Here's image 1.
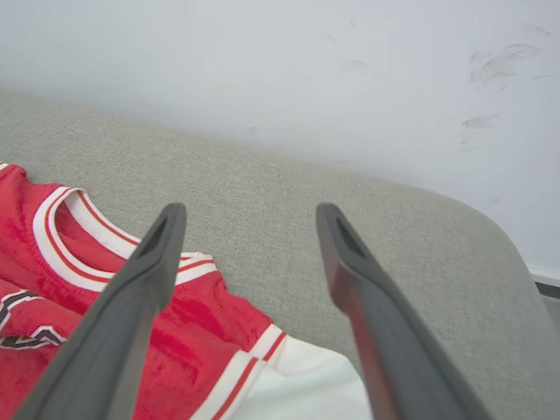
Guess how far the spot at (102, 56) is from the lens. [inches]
20.6 inches
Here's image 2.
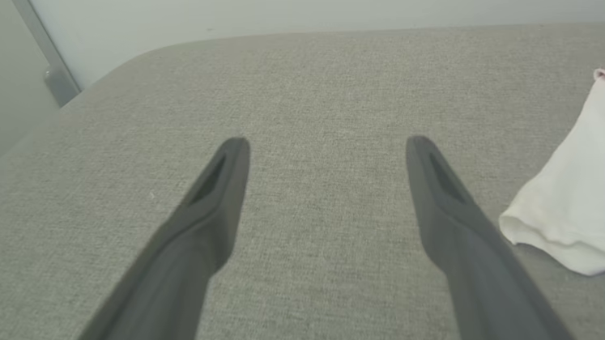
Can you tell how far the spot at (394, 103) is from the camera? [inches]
10.7 inches
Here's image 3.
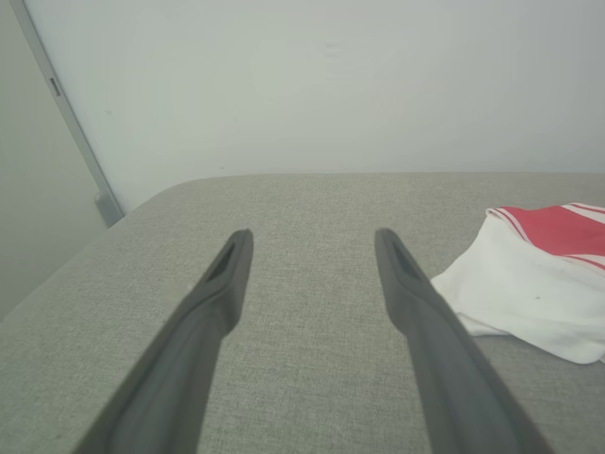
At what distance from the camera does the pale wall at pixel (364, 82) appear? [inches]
21.2 inches
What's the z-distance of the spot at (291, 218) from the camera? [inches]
13.7 inches
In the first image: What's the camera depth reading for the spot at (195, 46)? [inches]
19.5 inches
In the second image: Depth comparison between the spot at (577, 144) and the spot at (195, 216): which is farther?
The spot at (577, 144)
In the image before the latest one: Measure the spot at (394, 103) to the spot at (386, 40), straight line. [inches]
5.0 inches
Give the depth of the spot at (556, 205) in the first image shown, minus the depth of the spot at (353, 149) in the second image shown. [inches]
14.8 inches
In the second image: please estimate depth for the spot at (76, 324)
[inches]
8.0 inches
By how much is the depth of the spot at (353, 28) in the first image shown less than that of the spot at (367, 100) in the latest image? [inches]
4.0 inches
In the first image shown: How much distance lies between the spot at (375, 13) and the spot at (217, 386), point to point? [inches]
18.6 inches
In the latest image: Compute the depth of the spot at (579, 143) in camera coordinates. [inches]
19.8 inches
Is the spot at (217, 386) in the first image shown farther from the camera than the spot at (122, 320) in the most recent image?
No
